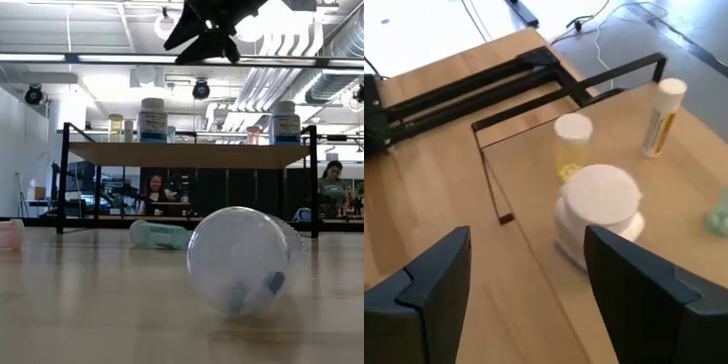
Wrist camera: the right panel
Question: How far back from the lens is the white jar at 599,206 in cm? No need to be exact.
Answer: Somewhere near 18 cm.

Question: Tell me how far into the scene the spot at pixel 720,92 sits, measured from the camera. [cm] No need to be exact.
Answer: Approximately 181 cm.

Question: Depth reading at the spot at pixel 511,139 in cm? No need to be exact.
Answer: Maybe 32 cm.

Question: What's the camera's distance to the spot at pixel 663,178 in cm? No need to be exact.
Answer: Maybe 29 cm.

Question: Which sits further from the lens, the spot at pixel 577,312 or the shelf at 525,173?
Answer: Looks like the shelf at 525,173.

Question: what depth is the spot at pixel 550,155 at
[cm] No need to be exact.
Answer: The spot at pixel 550,155 sits about 31 cm away.

